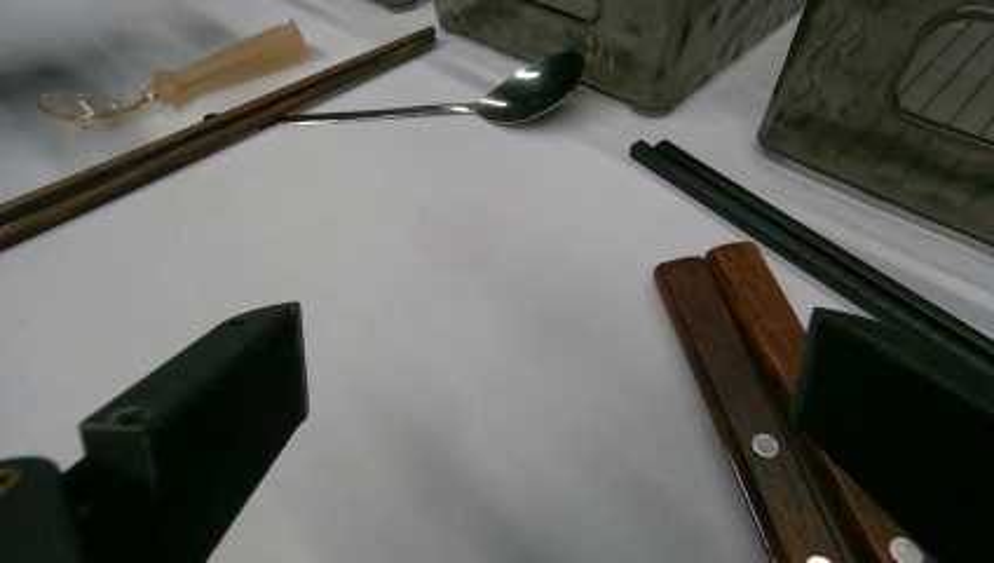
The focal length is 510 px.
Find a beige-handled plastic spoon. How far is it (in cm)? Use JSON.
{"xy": [275, 48], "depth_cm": 26.8}
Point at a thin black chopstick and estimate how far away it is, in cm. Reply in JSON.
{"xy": [838, 268], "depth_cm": 15.7}
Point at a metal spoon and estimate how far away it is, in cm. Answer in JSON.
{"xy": [540, 85], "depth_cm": 21.3}
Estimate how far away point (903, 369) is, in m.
0.066
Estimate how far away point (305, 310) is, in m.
0.170
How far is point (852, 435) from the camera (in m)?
0.075
